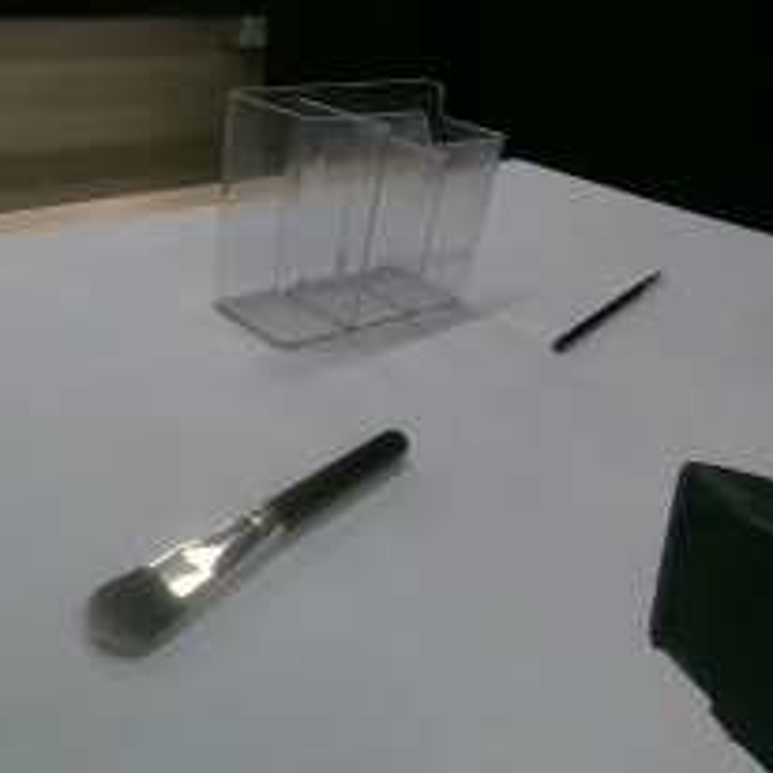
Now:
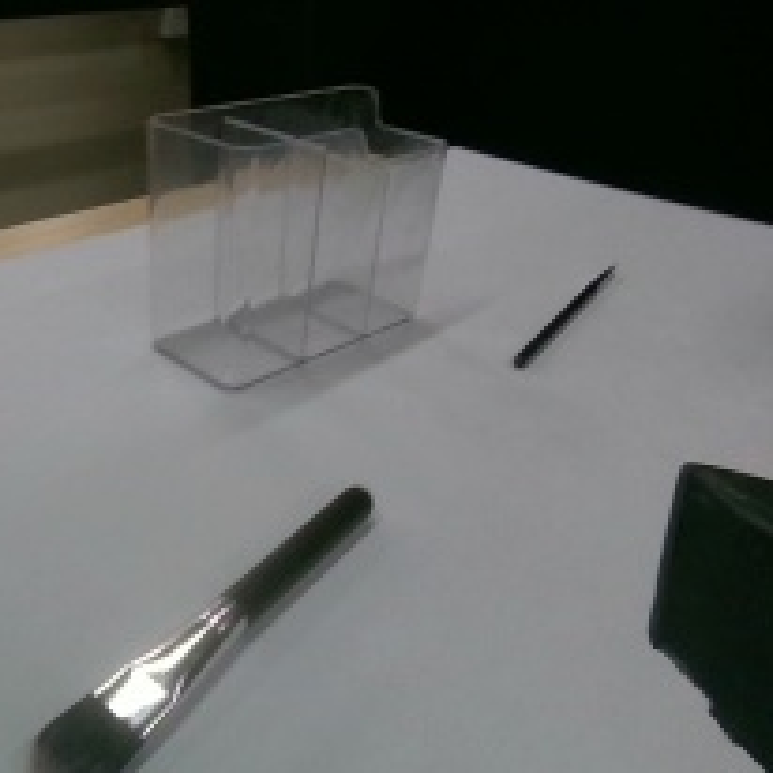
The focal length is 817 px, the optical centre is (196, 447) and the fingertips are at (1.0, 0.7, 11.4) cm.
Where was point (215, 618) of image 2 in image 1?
[258, 519]
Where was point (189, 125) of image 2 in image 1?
[264, 99]
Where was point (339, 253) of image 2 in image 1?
[394, 238]
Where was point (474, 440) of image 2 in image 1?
[508, 408]
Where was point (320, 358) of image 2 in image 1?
[370, 327]
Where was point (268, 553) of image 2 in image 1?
[310, 474]
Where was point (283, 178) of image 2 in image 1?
[348, 155]
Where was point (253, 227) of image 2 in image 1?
[316, 207]
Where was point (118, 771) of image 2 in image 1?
[163, 627]
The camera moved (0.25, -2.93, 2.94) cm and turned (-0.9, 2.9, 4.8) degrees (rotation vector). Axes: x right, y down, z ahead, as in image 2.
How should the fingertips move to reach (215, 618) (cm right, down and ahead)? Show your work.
In image 1: (258, 519)
Lens distortion: small
With the camera's turn undone = (258, 519) rotated by (0.9, -2.9, -4.8) degrees = (222, 502)
Shift in y = 502 - 618 = -116 px
Pixels from centre = 502 - 447 = 55 px
Depth = (focal length * move down - pixels from centre * move ahead) / shift = (817 * (-2.93) - 55 * 2.94) / (-116) = (-2393.81 - 161.7) / (-116) = -2555.51 / (-116) = 22.0 cm
Right of the camera = (x - centre x) * depth / focal length = (215 - 196) * 22.0 / 817 = 0.5 cm
Down from the camera = (y - centre y) * depth / focal length = (618 - 447) * 22.0 / 817 = 4.6 cm
From the fingertips = (right, down, depth) - fingertips = (0.5, 4.6, 22.0) - (1.0, 0.7, 11.4) = (-0.5, 3.9, 10.6) cm
Is that point where the fingertips would close? no
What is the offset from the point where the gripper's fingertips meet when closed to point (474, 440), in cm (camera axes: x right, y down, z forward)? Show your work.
In image 1: (508, 408)
Lens distortion: small
With the camera's turn undone = (508, 408) rotated by (0.9, -2.9, -4.8) degrees = (457, 372)
Shift in y = 372 - 440 = -68 px
Pixels from centre = 372 - 447 = -75 px
Depth = (focal length * move down - pixels from centre * move ahead) / shift = (817 * (-2.93) - (-75) * 2.94) / (-68) = (-2393.81 - (-220.5)) / (-68) = -2173.31 / (-68) = 32.0 cm
Right of the camera = (x - centre x) * depth / focal length = (474 - 196) * 32.0 / 817 = 10.9 cm
Down from the camera = (y - centre y) * depth / focal length = (440 - 447) * 32.0 / 817 = -0.3 cm
From the fingertips = (right, down, depth) - fingertips = (10.9, -0.3, 32.0) - (1.0, 0.7, 11.4) = (9.9, -1.0, 20.6) cm
Is that point where the fingertips would close? no
